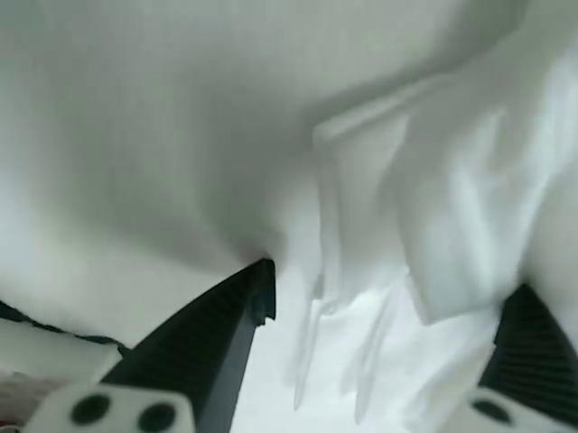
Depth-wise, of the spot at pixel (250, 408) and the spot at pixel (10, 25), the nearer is the spot at pixel (10, 25).
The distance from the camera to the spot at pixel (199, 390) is 81 mm.
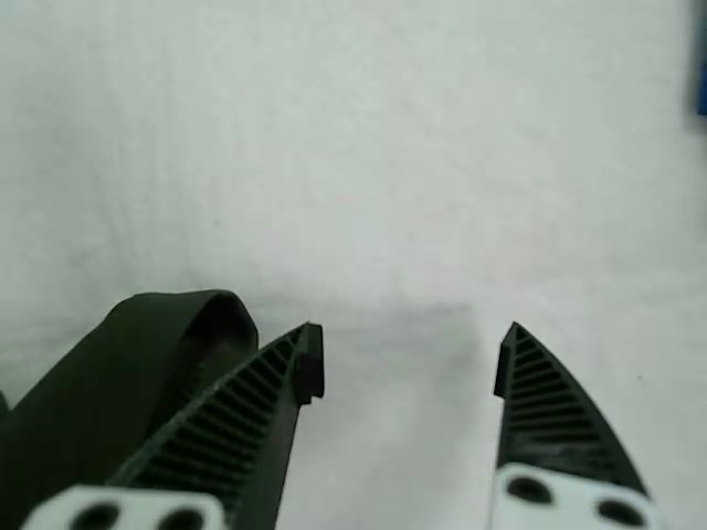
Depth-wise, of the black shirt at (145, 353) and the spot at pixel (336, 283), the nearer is the black shirt at (145, 353).
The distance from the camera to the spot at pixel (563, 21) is 140 mm.
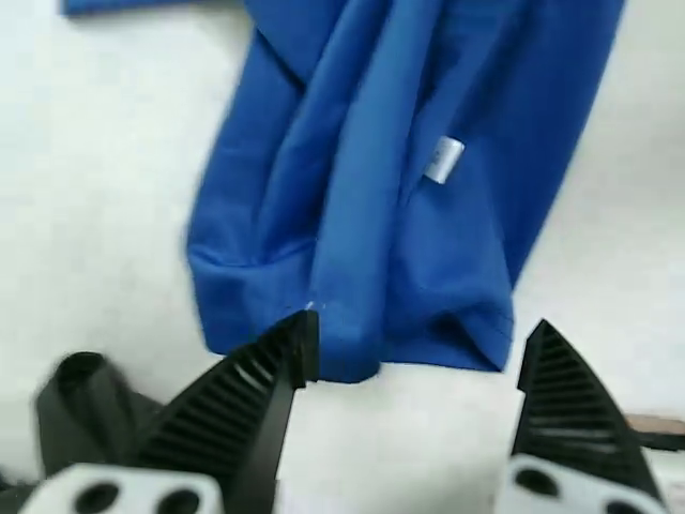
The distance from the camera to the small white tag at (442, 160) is 173 mm.
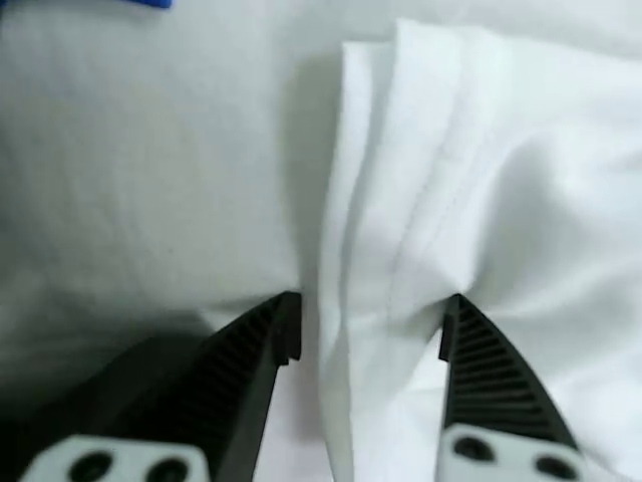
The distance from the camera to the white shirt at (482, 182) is 122 mm.
